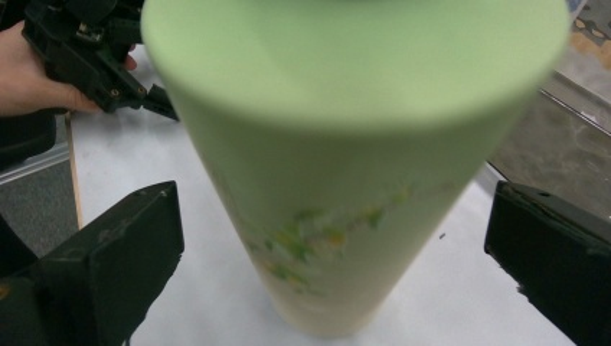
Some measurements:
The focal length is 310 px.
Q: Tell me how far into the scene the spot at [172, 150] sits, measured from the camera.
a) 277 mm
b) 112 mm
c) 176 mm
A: a)
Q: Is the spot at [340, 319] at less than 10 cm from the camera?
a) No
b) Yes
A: a)
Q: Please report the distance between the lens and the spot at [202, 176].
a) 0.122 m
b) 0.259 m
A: b)
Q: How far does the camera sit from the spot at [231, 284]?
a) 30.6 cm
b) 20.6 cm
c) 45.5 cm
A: b)
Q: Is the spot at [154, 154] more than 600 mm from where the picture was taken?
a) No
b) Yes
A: a)
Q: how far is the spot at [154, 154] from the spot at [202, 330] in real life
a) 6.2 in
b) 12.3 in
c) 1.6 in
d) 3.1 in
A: a)
